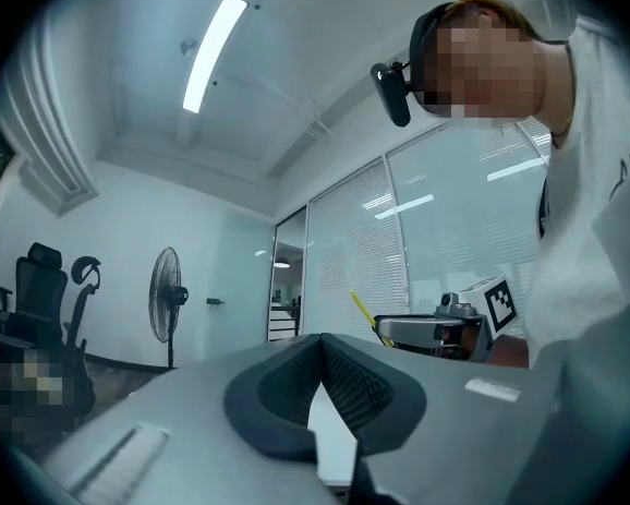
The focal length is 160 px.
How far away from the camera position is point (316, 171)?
2170 millimetres

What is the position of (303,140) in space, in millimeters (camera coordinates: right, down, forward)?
(-206, -1872, 2431)

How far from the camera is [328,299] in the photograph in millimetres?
1497

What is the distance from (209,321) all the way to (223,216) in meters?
1.47

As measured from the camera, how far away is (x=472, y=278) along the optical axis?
703 mm

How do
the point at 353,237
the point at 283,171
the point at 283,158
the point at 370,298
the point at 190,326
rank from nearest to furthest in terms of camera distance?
1. the point at 370,298
2. the point at 353,237
3. the point at 190,326
4. the point at 283,158
5. the point at 283,171

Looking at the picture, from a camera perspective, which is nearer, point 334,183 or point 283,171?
point 334,183

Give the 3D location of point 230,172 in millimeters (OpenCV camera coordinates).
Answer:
(-1453, -1359, 2501)

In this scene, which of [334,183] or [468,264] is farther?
[334,183]

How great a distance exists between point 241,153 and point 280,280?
7.662 feet

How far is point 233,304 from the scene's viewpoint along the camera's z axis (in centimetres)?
207.0

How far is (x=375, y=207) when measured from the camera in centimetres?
131.6

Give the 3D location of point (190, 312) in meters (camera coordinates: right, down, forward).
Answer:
(-1.558, 0.740, 1.716)

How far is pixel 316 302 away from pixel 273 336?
1245 mm

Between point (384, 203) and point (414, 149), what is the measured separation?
0.56 meters

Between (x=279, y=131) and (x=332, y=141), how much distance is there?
0.86m

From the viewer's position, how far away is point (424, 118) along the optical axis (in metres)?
1.08

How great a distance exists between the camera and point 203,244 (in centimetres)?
199.8

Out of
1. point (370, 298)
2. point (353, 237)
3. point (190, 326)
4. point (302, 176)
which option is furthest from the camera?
point (302, 176)

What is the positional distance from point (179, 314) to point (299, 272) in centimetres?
161.4

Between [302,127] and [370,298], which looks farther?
[302,127]

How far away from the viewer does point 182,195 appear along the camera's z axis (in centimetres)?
192.4

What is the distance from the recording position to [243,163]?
2694mm
